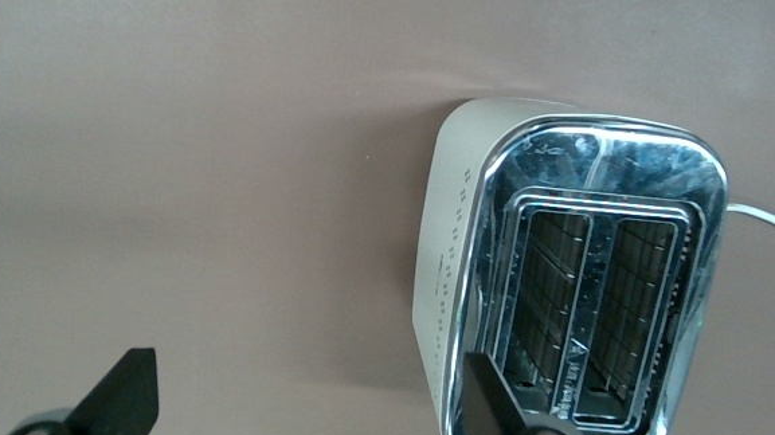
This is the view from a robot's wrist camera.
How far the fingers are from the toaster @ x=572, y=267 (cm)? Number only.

21.4

